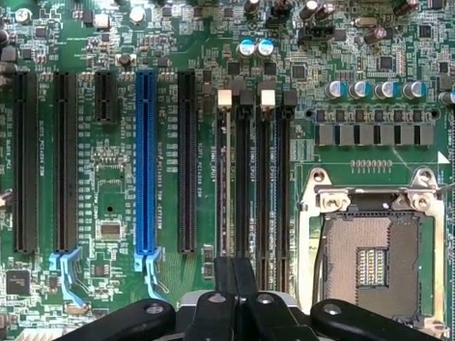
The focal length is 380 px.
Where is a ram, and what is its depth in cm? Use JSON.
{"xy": [227, 171], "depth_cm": 19.3}
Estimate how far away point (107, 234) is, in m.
0.20
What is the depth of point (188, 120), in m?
0.19
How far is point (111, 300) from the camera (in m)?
0.20
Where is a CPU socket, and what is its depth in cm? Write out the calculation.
Position in the image: (373, 249)
Edge pixels: (298, 251), (443, 251)
Size in the image = 443 - 298 = 145 px
Physical size ≈ 7.7 cm
Distance = focal length · physical size / size in the image = 380 · 7.7 / 145 = 20.2 cm
